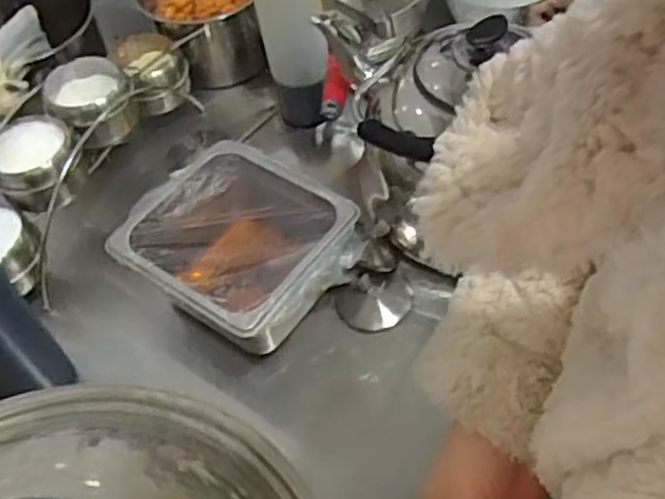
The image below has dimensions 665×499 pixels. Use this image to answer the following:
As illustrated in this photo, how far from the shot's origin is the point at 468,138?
271 millimetres

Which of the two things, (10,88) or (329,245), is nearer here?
(329,245)

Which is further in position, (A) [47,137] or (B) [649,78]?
(A) [47,137]

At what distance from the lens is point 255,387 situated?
2.183 feet

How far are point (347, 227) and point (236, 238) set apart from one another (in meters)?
0.099

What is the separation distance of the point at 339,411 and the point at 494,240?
423mm

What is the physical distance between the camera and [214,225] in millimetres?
651

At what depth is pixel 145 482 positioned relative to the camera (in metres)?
0.421

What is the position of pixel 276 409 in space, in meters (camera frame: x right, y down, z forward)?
(-0.049, 0.143, 0.655)

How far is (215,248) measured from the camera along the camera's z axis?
2.106 feet

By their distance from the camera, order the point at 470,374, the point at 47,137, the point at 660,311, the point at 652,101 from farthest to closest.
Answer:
the point at 47,137 > the point at 470,374 > the point at 652,101 > the point at 660,311

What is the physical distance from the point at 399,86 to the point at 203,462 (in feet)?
1.307

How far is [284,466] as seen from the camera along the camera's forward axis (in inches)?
15.43

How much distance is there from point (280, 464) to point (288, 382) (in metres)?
0.266

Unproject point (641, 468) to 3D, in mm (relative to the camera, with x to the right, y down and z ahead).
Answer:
(103, 73, 234)

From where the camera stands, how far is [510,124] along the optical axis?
0.261 m

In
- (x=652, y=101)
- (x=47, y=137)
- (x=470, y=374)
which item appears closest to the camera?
(x=652, y=101)

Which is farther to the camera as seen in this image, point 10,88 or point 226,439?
point 10,88

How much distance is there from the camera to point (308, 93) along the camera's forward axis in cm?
82.2

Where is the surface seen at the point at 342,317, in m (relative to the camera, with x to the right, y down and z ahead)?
(0.010, 0.065, 0.687)

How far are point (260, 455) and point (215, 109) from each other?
1.904 feet

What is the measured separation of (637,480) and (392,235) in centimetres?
49.2

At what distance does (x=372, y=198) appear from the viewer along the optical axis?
768 mm
